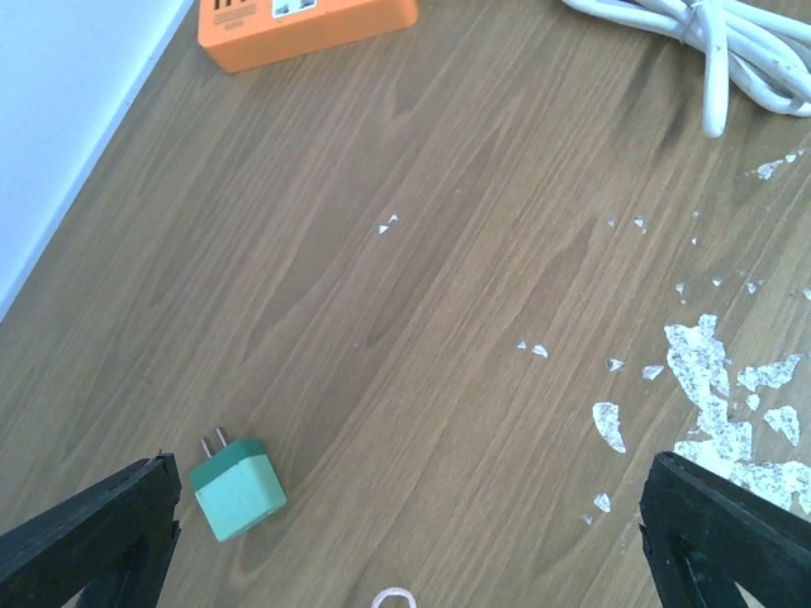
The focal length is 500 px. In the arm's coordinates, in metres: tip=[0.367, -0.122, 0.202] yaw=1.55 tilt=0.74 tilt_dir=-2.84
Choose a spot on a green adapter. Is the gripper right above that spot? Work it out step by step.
Green adapter: at (237, 488)
Spot straight below the gripper: (502, 452)
Error right in the image ≈ -0.148 m
Error up in the image ≈ -0.019 m
Image right, in the arm's axes = (cos(yaw), sin(yaw)) = (cos(1.55), sin(1.55)) = (0.021, 1.000)
Image up, in the arm's axes = (-sin(yaw), cos(yaw)) = (-1.000, 0.021)
Move = error right * image right + error up * image up = -0.148 * (0.021, 1.000) + (-0.019) * (-1.000, 0.021) = (0.016, -0.148) m
New position = tip + move = (0.367, -0.122) + (0.016, -0.148) = (0.383, -0.270) m
Length of the move = sqrt(0.016^2 + (-0.148)^2) = 0.149 m
Lined up (within 0.02 m)? 0.149 >= 0.02, so no
